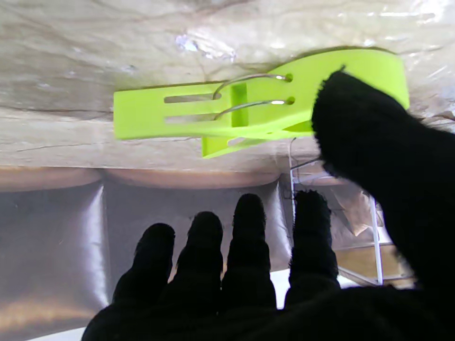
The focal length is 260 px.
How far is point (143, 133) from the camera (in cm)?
14.6
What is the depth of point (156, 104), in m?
0.15
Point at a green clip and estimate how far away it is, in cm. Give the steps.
Position in the image: (257, 112)
Opposite edges: (115, 133), (405, 78)
Size in the image = sqrt((405 - 115)^2 + (133 - 78)^2) = 295 px
Physical size ≈ 15.5 cm
Distance = focal length * physical size / size in the image = 260 * 15.5 / 295 = 13.7 cm
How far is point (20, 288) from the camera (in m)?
0.34
